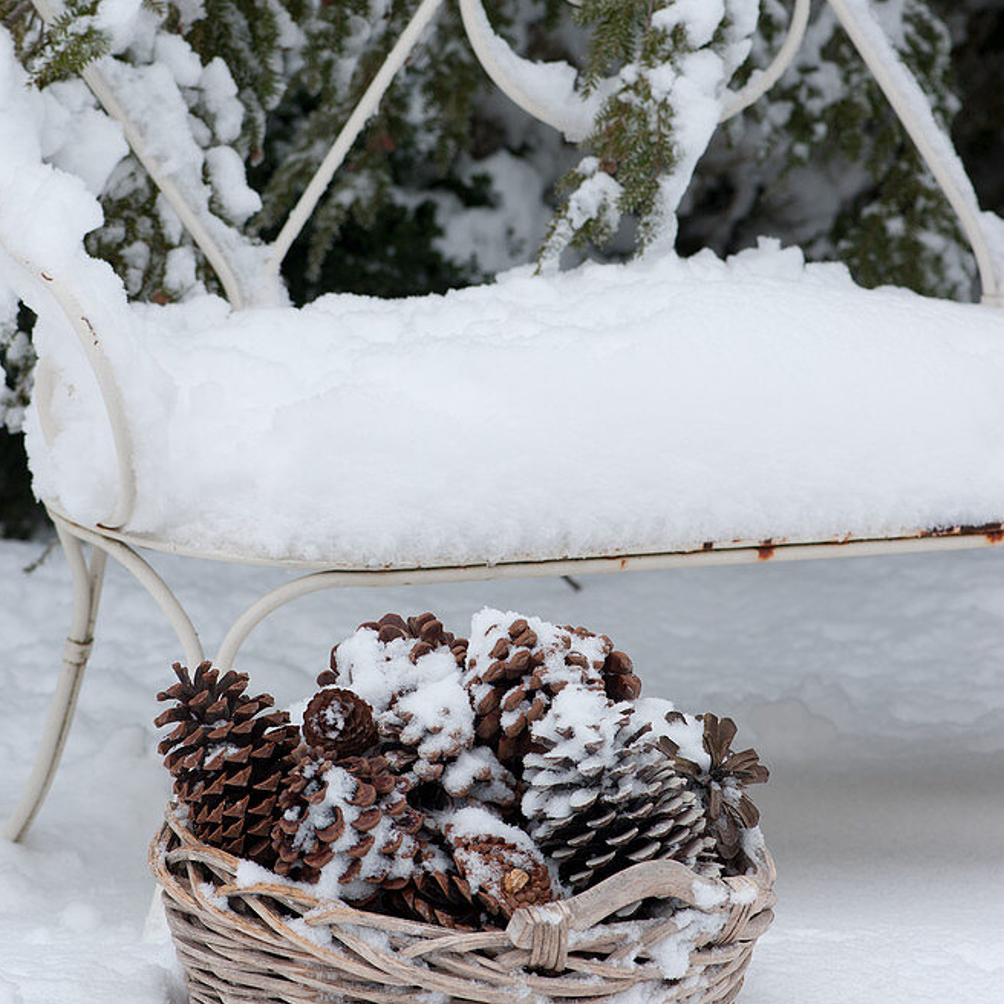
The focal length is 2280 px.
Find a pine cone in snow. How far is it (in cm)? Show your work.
Position in the image: (227, 759)
Edge pixels: (201, 661), (260, 863)
Size in pixels = √((260 − 201)² + (863 − 661)²) = 210 px
True size ≈ 13.9 cm
Depth = focal length × true size ÷ size in pixels = 2280 × 13.9 ÷ 210 = 150.9 cm
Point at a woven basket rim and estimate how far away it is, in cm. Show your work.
Position in the image: (351, 914)
Edge pixels: (158, 879), (770, 899)
Size in pixels = √((770 − 158)² + (899 − 879)²) = 612 px
True size ≈ 38.6 cm
Depth = focal length × true size ÷ size in pixels = 2280 × 38.6 ÷ 612 = 143.8 cm
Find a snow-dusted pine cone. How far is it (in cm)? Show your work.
Position in the image: (605, 793)
Edge pixels: (542, 720), (689, 865)
Size in pixels = √((689 − 542)² + (865 − 720)²) = 206 px
True size ≈ 13.1 cm
Depth = focal length × true size ÷ size in pixels = 2280 × 13.1 ÷ 206 = 145.0 cm
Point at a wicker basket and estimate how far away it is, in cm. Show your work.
Position in the image: (461, 977)
Edge pixels: (182, 961), (738, 981)
Size in pixels = √((738 − 182)² + (981 − 961)²) = 556 px
True size ≈ 34.4 cm
Depth = focal length × true size ÷ size in pixels = 2280 × 34.4 ÷ 556 = 141.1 cm
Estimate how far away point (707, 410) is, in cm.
170.9
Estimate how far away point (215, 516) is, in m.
1.683
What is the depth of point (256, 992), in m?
1.445
